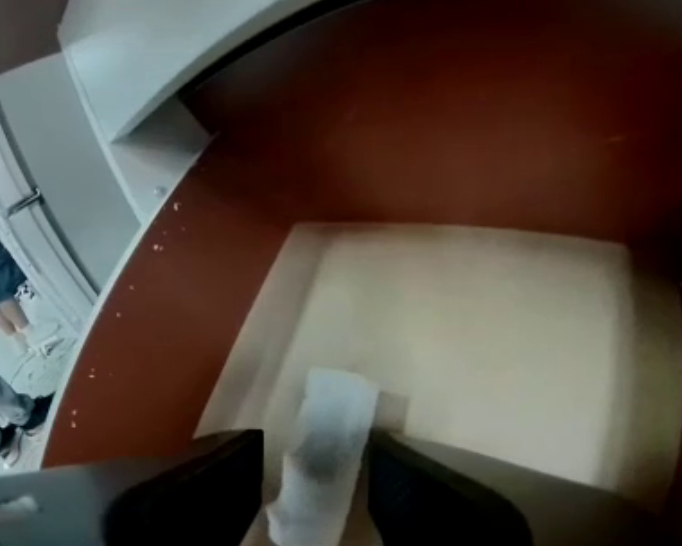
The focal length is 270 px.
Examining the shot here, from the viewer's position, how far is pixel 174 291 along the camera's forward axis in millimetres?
145

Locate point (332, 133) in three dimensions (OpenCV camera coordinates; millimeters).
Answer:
(-4, -81, 151)

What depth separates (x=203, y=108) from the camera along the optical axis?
0.503 ft

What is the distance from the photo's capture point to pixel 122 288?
0.118m

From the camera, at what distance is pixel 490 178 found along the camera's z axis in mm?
140

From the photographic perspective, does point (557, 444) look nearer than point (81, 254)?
Yes

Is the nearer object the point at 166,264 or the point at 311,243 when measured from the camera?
the point at 166,264

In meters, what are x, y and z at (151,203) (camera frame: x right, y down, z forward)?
(-0.110, -0.043, 0.138)

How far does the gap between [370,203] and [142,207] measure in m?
0.144

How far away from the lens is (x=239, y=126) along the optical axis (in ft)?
0.527

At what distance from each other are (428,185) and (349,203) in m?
0.057

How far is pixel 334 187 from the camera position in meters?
0.184

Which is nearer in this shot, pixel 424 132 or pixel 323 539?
pixel 323 539

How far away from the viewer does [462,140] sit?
5.10 inches

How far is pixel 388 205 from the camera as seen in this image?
0.601ft

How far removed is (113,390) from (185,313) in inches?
2.46

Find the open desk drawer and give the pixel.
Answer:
(499,329)

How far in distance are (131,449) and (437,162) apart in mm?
247
